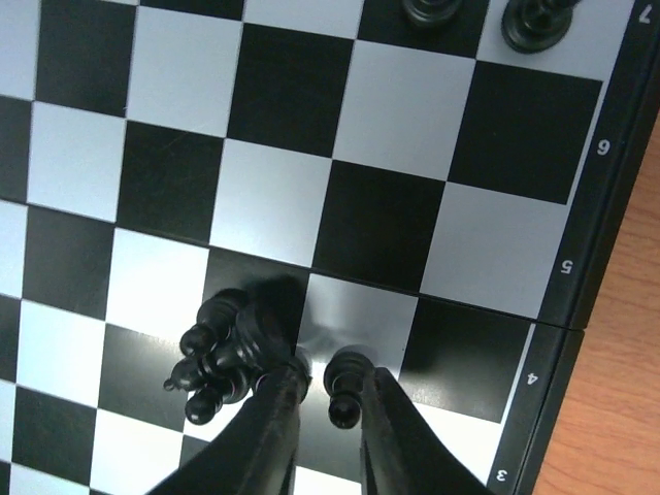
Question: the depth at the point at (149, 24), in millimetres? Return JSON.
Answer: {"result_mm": 114}

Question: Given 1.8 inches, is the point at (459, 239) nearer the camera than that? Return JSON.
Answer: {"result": false}

